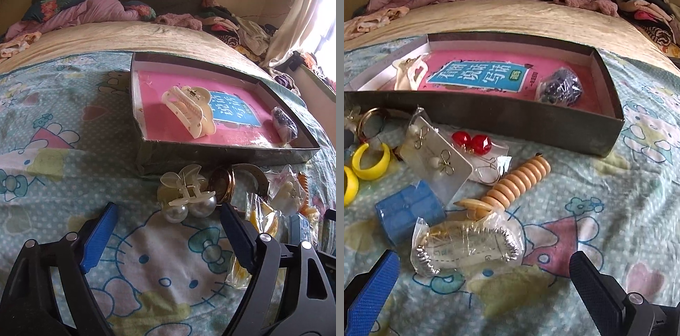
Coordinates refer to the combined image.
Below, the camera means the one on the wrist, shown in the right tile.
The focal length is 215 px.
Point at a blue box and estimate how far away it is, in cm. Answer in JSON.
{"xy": [408, 209], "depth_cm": 13.3}
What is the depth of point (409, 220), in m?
0.130
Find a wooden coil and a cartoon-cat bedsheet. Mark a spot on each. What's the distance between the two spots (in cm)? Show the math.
Wooden coil: at (517, 180), depth ≈ 15.2 cm
Cartoon-cat bedsheet: at (643, 209), depth ≈ 13.1 cm
Offset across the image ≈ 10.0 cm
Depth offset = 15.2 − 13.1 = 2.1 cm
Straight-line distance = √(offset across the image² + depth offset²) = √(10.0² + 2.1²) = 10.2 cm
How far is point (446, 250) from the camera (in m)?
0.127
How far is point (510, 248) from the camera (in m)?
0.129
